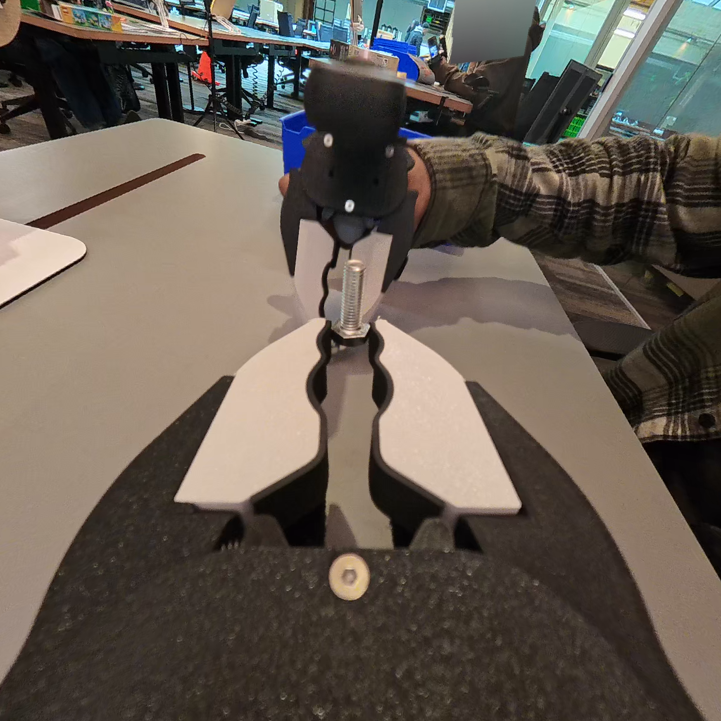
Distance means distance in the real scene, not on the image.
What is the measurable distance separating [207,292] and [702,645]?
1.338 feet

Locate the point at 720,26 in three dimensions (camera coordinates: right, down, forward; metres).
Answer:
(2.943, -2.746, 2.703)

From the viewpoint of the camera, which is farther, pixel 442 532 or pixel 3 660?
pixel 3 660

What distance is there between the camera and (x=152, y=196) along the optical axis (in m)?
0.41

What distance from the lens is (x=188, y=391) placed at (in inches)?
8.90

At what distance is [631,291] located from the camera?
8.230 feet

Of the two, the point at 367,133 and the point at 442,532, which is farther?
the point at 367,133

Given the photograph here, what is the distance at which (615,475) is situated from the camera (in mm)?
260

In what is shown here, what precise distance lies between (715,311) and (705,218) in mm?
89

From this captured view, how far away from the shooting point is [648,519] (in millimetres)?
239

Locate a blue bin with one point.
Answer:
(293, 140)

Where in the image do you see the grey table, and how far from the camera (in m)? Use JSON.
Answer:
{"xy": [128, 359], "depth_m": 0.233}

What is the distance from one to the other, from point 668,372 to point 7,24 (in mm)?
628

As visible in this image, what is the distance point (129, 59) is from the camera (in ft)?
5.79

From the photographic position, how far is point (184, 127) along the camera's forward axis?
643 millimetres

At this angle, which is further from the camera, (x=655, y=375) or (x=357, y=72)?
(x=655, y=375)

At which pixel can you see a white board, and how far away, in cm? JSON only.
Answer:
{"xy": [8, 260], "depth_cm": 26.8}

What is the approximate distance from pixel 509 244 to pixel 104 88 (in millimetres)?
2969

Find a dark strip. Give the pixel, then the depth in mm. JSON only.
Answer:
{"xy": [120, 192], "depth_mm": 401}

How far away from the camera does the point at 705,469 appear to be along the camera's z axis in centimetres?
27.2

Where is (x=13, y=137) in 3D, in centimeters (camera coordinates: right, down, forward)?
(-230.2, -147.9, 208.7)
